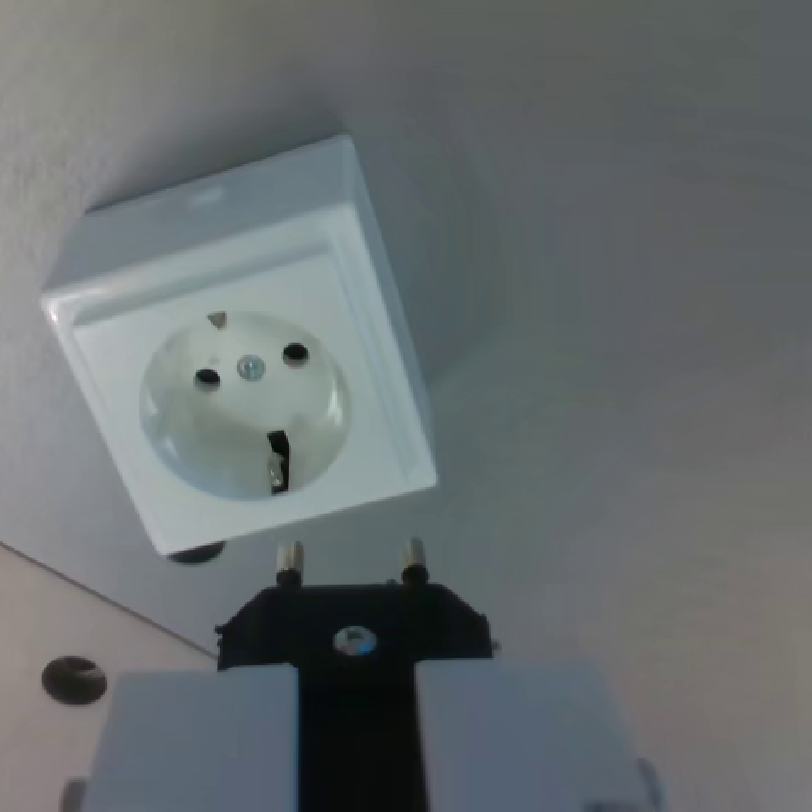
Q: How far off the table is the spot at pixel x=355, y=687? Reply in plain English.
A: Its height is 13.9 centimetres.
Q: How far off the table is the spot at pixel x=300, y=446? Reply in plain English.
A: It's 3.9 centimetres up.
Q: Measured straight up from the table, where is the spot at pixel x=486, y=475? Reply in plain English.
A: Its height is 0.0 centimetres.
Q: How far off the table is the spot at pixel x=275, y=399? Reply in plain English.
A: It's 3.3 centimetres up.
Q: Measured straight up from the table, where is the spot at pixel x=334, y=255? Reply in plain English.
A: Its height is 4.8 centimetres.
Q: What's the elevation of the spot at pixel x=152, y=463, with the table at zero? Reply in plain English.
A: Its height is 4.9 centimetres.
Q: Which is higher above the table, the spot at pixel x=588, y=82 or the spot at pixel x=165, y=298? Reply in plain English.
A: The spot at pixel x=165, y=298 is higher.
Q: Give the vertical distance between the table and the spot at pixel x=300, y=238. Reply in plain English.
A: Its height is 4.7 centimetres.
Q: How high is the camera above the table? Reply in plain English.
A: The camera is at 22.3 centimetres.
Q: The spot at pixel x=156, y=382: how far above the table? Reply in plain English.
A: Its height is 4.5 centimetres.
